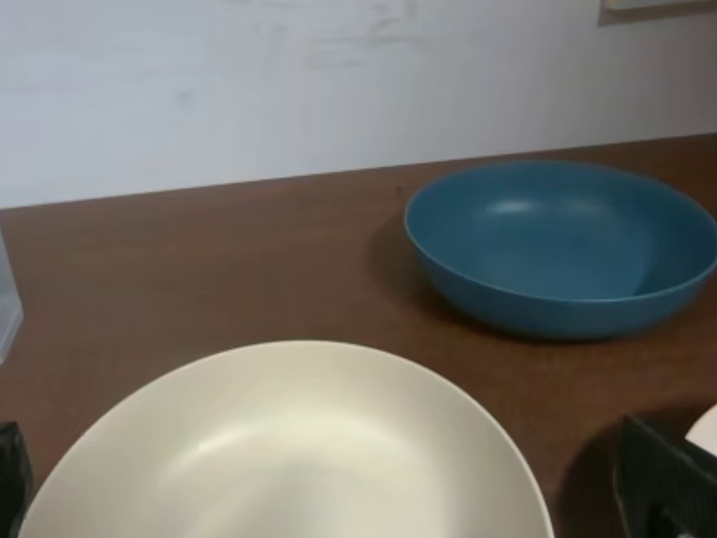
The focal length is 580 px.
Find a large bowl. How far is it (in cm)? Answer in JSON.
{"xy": [300, 454], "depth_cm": 29.6}
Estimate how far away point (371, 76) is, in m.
0.587
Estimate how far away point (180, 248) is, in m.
0.513
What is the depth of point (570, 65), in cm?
59.4
